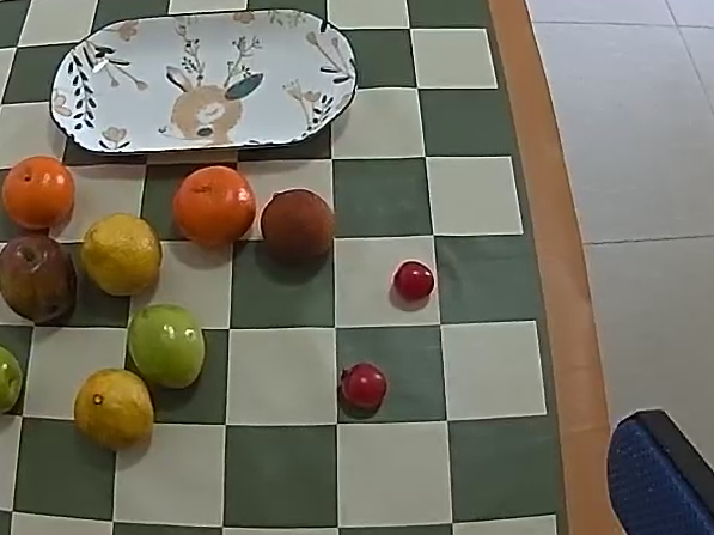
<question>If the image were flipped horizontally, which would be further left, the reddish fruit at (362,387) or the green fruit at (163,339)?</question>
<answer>the reddish fruit</answer>
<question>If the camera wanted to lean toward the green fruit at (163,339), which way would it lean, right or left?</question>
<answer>left</answer>
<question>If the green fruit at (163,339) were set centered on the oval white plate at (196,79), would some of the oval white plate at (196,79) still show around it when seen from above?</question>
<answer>yes</answer>
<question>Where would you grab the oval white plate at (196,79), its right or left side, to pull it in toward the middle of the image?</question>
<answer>right</answer>
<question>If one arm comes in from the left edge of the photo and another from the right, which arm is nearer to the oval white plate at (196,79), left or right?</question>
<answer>left</answer>
